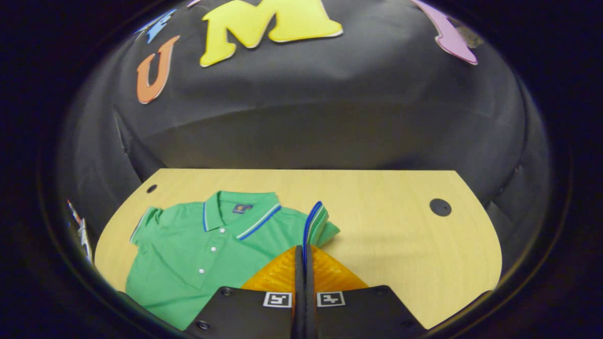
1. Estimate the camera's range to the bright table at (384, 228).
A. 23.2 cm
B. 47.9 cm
A.
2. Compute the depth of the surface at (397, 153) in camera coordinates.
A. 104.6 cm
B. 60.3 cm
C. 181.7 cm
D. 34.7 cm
D.
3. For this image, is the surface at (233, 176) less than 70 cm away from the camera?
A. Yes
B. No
A.
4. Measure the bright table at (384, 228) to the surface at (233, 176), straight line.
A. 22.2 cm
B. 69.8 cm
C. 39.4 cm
C.
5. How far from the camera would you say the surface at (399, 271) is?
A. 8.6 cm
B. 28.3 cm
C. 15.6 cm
C.
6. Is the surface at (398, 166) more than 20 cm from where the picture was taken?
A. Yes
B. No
A.
